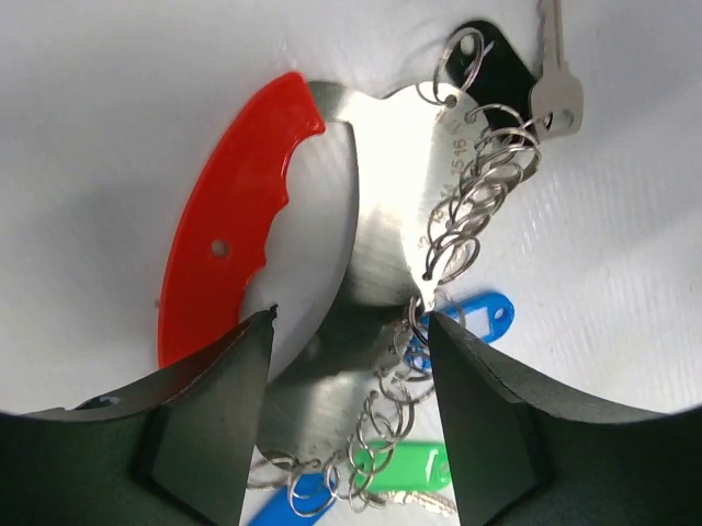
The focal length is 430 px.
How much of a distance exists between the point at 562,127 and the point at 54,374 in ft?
0.63

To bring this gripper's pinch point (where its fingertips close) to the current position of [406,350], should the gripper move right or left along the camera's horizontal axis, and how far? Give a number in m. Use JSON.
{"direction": "right", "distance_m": 0.022}

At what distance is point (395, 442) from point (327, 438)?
1.11 inches

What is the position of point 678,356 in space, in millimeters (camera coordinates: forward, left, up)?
(204, -156, -42)

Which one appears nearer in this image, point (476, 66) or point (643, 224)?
point (476, 66)

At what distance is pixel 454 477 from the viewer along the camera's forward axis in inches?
4.49

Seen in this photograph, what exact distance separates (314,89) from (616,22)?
0.11 meters

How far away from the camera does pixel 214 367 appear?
9.4cm

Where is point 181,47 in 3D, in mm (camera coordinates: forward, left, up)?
(119, 48, 62)

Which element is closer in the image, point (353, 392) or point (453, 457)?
point (453, 457)

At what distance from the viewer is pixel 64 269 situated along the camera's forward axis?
0.425 feet

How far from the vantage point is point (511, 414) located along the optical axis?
0.234ft

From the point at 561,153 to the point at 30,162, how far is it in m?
0.17

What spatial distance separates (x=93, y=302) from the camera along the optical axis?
13.5 cm

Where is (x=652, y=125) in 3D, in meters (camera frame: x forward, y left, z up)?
(0.162, -0.114, 0.055)

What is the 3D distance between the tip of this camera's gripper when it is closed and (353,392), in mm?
34

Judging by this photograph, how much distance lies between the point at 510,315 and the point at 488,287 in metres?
0.01

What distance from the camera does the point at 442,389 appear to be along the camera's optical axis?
12.7cm

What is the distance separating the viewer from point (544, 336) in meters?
0.18

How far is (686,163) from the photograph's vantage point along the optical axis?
0.17 meters

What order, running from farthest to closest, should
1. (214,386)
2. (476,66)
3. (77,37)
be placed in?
(476,66) > (77,37) > (214,386)

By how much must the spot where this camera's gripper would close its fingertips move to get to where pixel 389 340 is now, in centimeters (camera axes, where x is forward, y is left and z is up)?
(1.2, -1.5, -0.9)

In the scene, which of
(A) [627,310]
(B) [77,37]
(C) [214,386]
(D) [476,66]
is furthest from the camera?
(A) [627,310]

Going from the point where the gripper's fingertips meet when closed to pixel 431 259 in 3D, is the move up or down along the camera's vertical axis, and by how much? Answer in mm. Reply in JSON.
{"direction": "up", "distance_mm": 21}

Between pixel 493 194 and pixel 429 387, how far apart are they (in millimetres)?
80

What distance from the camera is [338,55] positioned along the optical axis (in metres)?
0.13

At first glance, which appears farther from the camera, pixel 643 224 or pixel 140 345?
pixel 643 224
